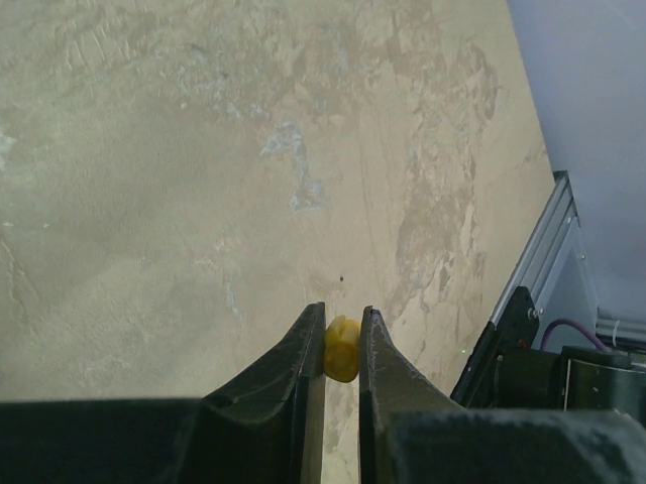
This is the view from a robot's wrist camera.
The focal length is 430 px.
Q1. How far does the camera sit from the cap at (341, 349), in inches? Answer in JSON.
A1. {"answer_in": 4.9}

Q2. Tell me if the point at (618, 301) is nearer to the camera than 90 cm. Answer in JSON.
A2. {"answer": true}

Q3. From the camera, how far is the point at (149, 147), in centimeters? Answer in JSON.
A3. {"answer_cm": 21.4}

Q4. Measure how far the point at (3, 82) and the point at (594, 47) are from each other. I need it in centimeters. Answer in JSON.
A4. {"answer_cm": 51.9}

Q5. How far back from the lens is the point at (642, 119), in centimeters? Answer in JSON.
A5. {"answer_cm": 46.0}

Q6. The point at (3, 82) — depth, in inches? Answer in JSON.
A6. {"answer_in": 7.0}

